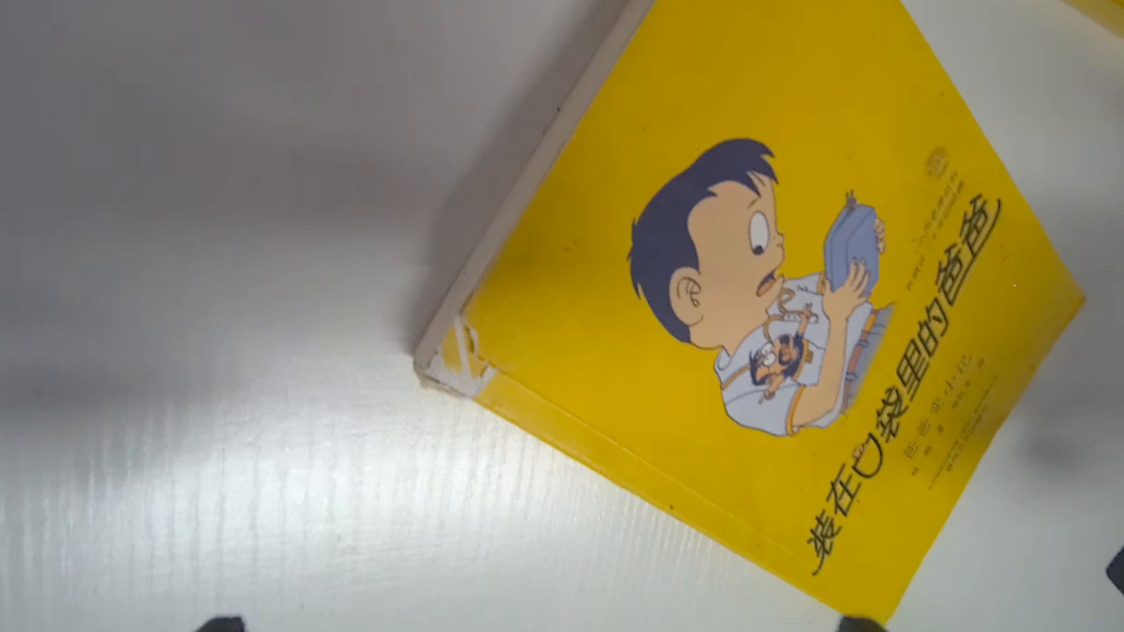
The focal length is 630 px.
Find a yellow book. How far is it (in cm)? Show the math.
Position in the image: (760, 300)
Edge pixels: (643, 496), (923, 40)
Span in the image = √((923 − 643)² + (496 − 40)²) = 535 px
Actual span ≈ 14.0 cm
Depth = focal length × actual span ÷ span in the image = 630 × 14.0 ÷ 535 = 16.5 cm
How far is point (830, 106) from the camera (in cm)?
16.5
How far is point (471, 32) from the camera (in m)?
0.14
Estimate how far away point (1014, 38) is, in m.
0.21
